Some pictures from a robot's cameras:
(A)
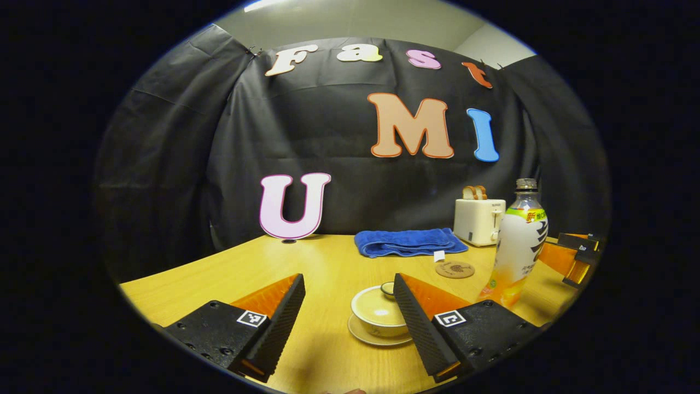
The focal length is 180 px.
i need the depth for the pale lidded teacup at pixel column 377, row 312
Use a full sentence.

Measured from the camera, the pale lidded teacup at pixel column 377, row 312 is 0.120 meters away.

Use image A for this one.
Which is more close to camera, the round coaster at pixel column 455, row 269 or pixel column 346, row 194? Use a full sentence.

When the round coaster at pixel column 455, row 269 and pixel column 346, row 194 are compared by distance to the camera, the closer is the round coaster at pixel column 455, row 269.

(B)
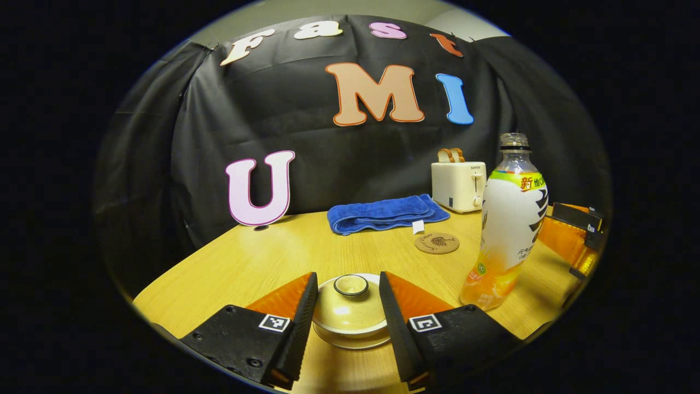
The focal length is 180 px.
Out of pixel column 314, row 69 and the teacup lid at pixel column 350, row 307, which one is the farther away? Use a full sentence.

Of the two, pixel column 314, row 69 and the teacup lid at pixel column 350, row 307, the farther is pixel column 314, row 69.

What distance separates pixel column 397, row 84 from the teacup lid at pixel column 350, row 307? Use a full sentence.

Pixel column 397, row 84 and the teacup lid at pixel column 350, row 307 sit about 0.758 meters from each other.

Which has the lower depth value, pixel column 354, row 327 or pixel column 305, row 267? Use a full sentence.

Of pixel column 305, row 267 and pixel column 354, row 327, the one nearer the lens is pixel column 354, row 327.

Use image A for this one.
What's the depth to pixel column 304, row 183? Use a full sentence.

Measured from the camera, pixel column 304, row 183 is 0.698 meters away.

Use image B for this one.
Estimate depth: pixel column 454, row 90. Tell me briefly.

The depth of pixel column 454, row 90 is 0.506 meters.

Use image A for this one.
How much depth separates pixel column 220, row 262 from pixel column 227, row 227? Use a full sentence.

The depth of pixel column 227, row 227 minus the depth of pixel column 220, row 262 comes out to 0.304 meters.

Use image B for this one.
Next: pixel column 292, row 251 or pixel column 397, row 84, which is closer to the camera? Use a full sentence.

Depth-wise, of pixel column 292, row 251 and pixel column 397, row 84, the nearer is pixel column 292, row 251.

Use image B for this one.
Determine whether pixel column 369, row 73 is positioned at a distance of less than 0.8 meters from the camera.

yes

